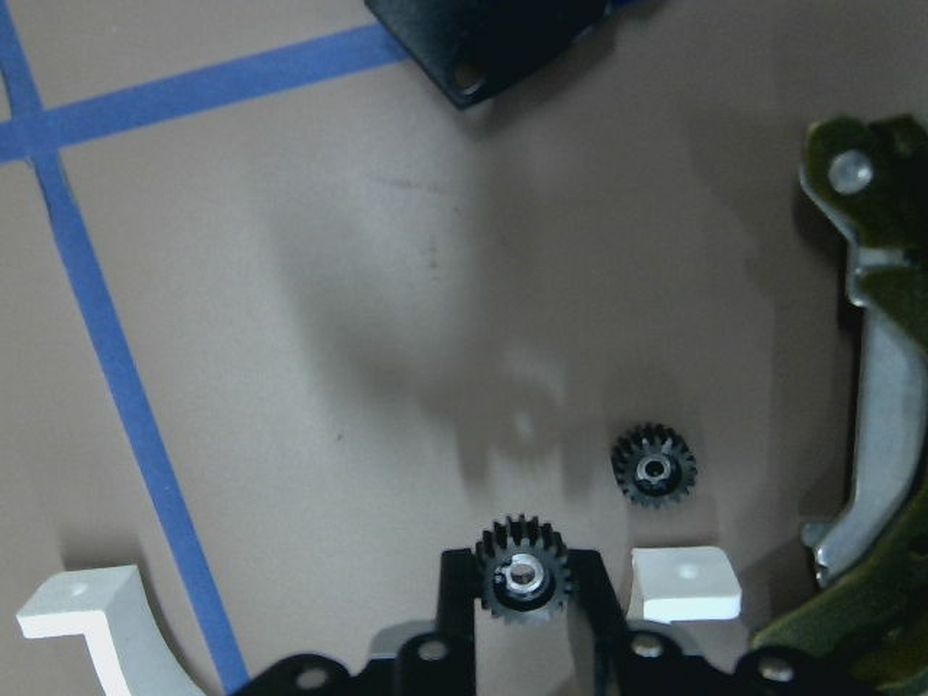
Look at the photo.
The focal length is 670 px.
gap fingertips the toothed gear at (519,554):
14 millimeters
